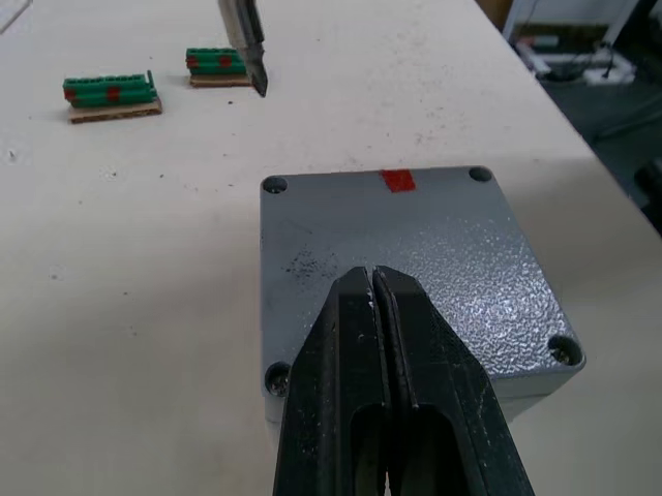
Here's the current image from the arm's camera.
the point at (280, 218) depth (from camera):
121 mm
distance from camera to the point at (500, 287):
110 mm
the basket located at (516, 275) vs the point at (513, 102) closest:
No basket in view
pixel of the lidded box:
(455, 278)
